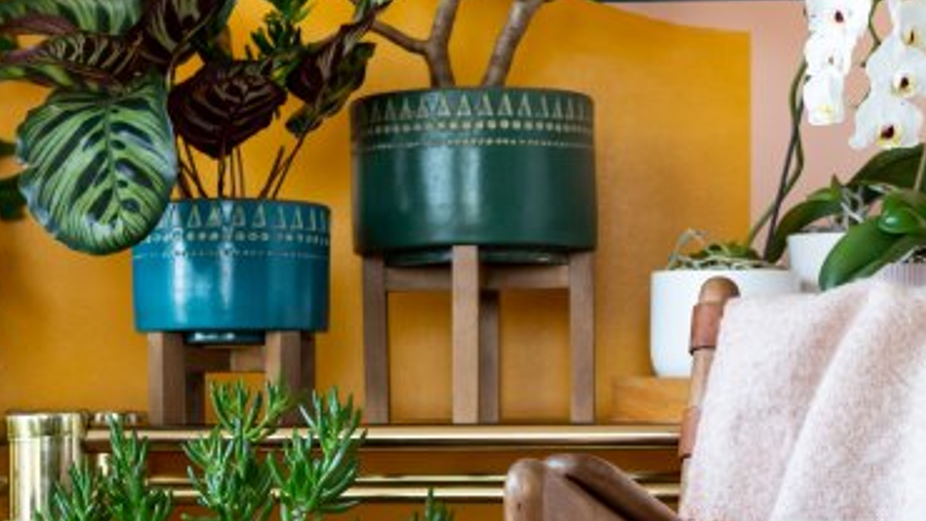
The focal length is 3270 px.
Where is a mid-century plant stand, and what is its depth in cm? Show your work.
Position in the image: (479, 324)
Endpoints: (366, 324), (594, 324)
Size in pixels = 594 − 366 = 228 px
Physical size ≈ 24.9 cm
Depth = focal length × physical size / size in pixels = 3270 × 24.9 / 228 = 357.1 cm
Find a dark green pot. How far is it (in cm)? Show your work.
Position in the image: (474, 174)
Endpoints: (354, 171), (594, 174)
Size in pixels = √((594 − 354)² + (174 − 171)²) = 240 px
Physical size ≈ 25.5 cm
Depth = focal length × physical size / size in pixels = 3270 × 25.5 / 240 = 347.4 cm
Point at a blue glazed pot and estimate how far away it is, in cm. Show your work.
Position in the image: (234, 269)
Endpoints: (131, 281), (326, 259)
Size in pixels = √((326 − 131)² + (281 − 259)²) = 196 px
Physical size ≈ 20.8 cm
Depth = focal length × physical size / size in pixels = 3270 × 20.8 / 196 = 347.0 cm
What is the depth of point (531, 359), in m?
3.742
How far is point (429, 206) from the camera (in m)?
3.469
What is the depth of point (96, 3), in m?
3.320
